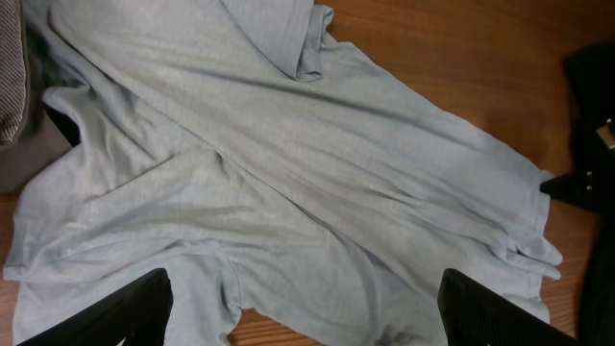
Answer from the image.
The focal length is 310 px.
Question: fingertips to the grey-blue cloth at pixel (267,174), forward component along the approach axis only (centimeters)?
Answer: Roughly 21.6 centimeters

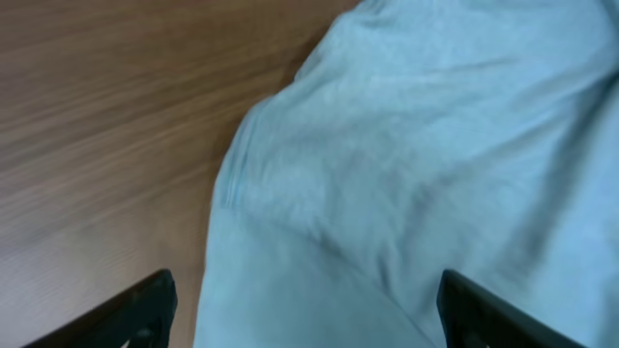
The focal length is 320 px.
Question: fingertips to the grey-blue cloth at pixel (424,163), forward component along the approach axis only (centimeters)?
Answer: Roughly 14.9 centimeters

